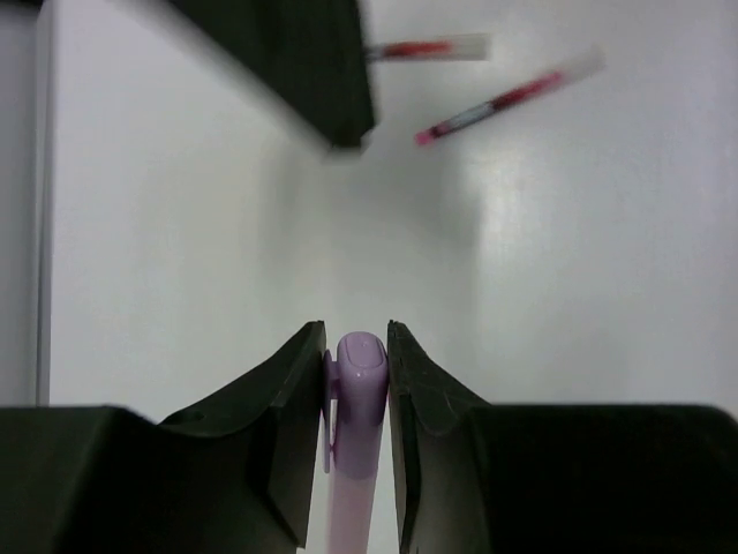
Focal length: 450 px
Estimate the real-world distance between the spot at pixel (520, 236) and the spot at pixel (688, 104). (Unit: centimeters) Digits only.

13.8

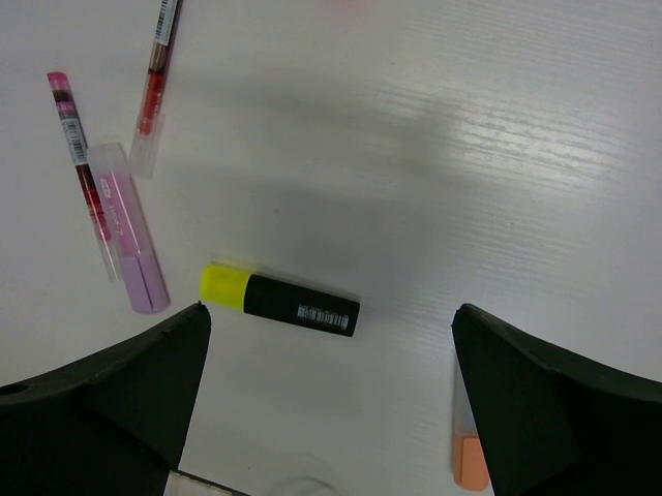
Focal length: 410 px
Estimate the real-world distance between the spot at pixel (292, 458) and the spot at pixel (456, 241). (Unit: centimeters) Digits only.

20.8

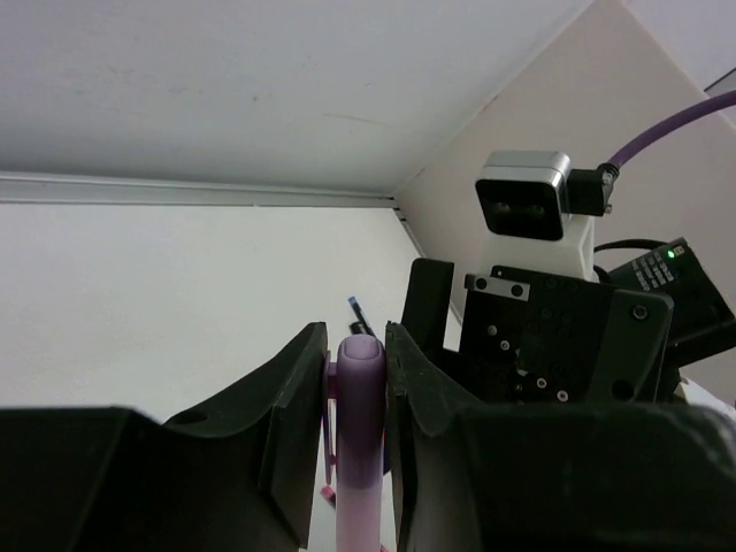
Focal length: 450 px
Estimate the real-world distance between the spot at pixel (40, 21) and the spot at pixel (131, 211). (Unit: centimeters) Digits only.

21.4

